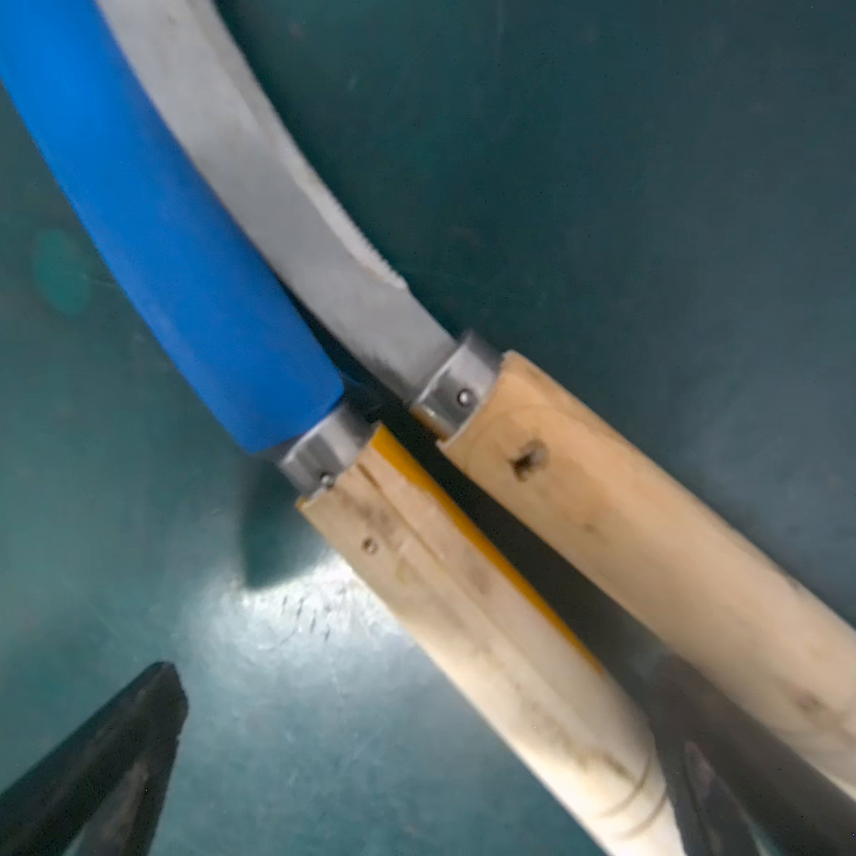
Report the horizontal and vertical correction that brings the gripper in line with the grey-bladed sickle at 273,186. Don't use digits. Left: two centimetres, up: nine centimetres.
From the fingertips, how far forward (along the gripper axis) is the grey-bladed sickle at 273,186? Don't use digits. Two centimetres.
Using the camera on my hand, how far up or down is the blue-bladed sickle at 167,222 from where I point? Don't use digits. Up: eight centimetres.
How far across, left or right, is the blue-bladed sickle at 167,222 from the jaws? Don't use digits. Left: three centimetres.
